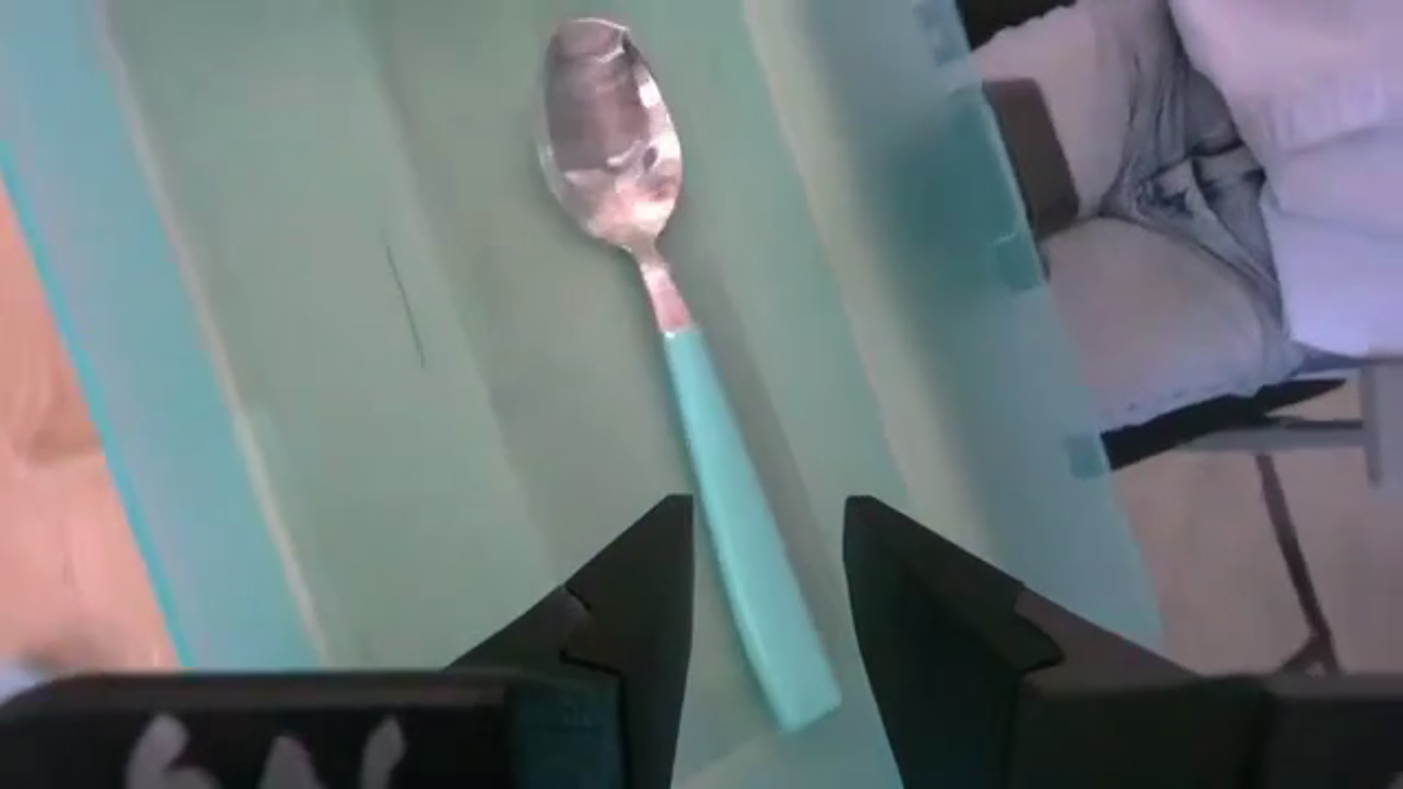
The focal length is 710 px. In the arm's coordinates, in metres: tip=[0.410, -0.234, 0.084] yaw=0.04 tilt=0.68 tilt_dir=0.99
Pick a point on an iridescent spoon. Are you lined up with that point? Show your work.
Iridescent spoon: at (610, 150)
Spot straight below the gripper: (615, 530)
Offset right in the image ≈ -0.009 m
Offset up in the image ≈ 0.093 m
Image right, in the arm's axes = (cos(yaw), sin(yaw)) = (cos(0.04), sin(0.04)) = (0.999, 0.040)
Image up, in the arm's axes = (-sin(yaw), cos(yaw)) = (-0.040, 0.999)
Move = offset right × image right + offset up × image up = -0.009 × (0.999, 0.040) + 0.093 × (-0.040, 0.999) = (-0.013, 0.093) m
Goal = tip + move = (0.410, -0.234) + (-0.013, 0.093) = (0.397, -0.141) m
Distance to move = √((-0.013)² + 0.093²) = 0.094 m
Lined up (within 0.02 m)? 0.094 ≥ 0.02, so no
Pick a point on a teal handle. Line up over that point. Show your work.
Teal handle: at (772, 614)
Spot straight below the gripper: (615, 530)
Offset right in the image ≈ 0.037 m
Offset up in the image ≈ -0.022 m
Image right, in the arm's axes = (cos(yaw), sin(yaw)) = (cos(0.04), sin(0.04)) = (0.999, 0.040)
Image up, in the arm's axes = (-sin(yaw), cos(yaw)) = (-0.040, 0.999)
Move = offset right × image right + offset up × image up = 0.037 × (0.999, 0.040) + (-0.022) × (-0.040, 0.999) = (0.038, -0.020) m
Goal = tip + move = (0.410, -0.234) + (0.038, -0.020) = (0.448, -0.254) m
Distance to move = √(0.038² + (-0.020)²) = 0.043 m
Already lined up (within 0.02 m)? 0.043 ≥ 0.02, so no
